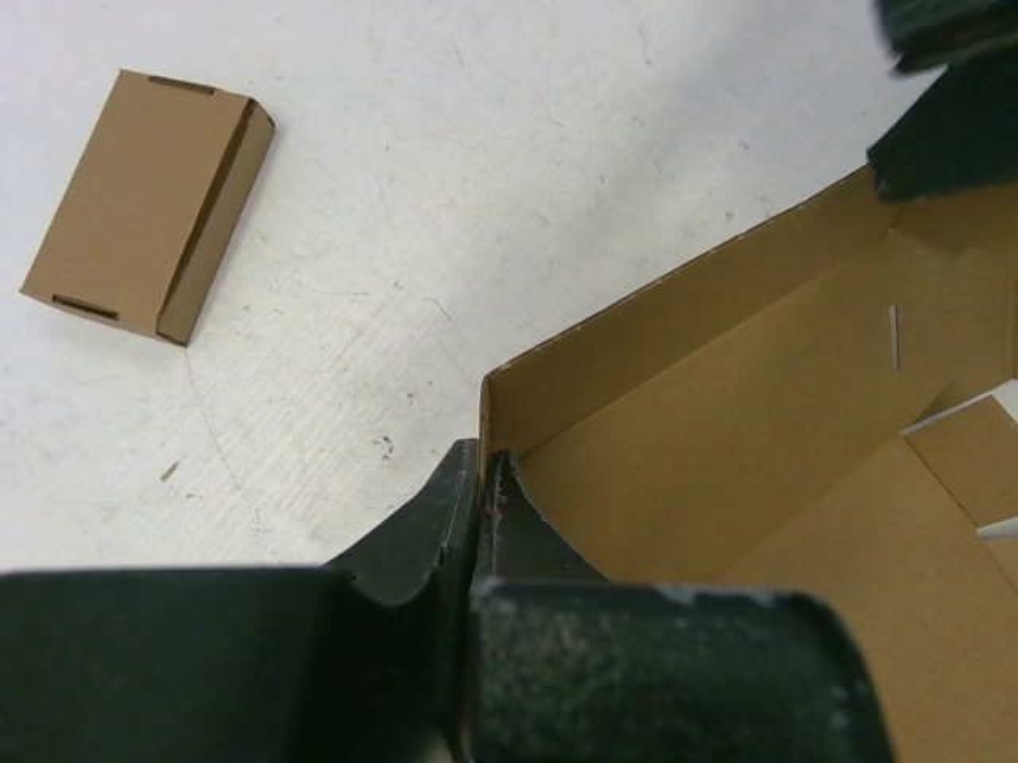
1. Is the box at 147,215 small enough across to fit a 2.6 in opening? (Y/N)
N
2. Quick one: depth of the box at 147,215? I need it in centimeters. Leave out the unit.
31.0
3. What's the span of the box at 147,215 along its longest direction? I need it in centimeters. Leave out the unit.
13.2
